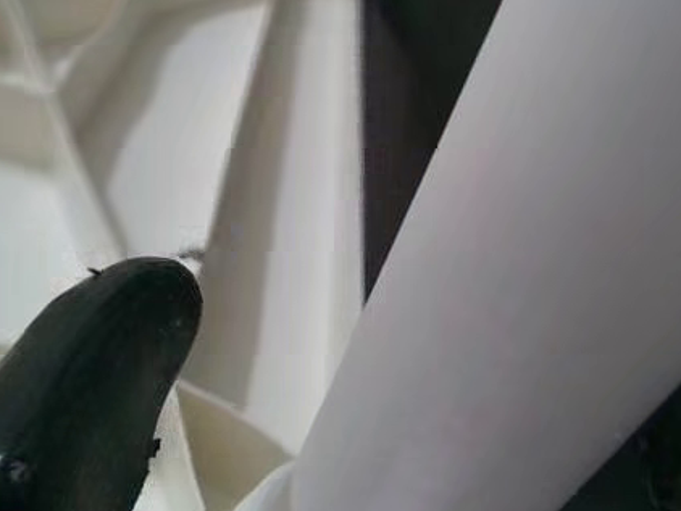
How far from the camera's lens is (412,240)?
71 millimetres

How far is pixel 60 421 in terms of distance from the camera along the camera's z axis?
6.2cm

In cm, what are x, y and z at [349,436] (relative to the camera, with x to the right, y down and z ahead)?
(0.1, 2.2, 8.1)

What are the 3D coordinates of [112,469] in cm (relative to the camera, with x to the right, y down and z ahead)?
(-2.4, 2.2, 7.0)

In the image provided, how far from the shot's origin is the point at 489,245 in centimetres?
6.2

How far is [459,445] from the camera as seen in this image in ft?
0.234

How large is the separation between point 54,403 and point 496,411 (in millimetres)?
44

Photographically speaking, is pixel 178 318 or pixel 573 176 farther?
pixel 178 318

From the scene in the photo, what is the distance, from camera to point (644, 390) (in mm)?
67

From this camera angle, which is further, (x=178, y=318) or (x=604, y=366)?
(x=178, y=318)

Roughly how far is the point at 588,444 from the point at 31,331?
6.4cm

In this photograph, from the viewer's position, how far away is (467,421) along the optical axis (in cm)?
6.9

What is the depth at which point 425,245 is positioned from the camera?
6.9cm

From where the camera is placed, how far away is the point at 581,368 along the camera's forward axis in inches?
2.53

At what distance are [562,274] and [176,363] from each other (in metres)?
0.053

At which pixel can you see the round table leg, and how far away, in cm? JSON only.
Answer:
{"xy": [575, 211], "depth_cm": 5.7}
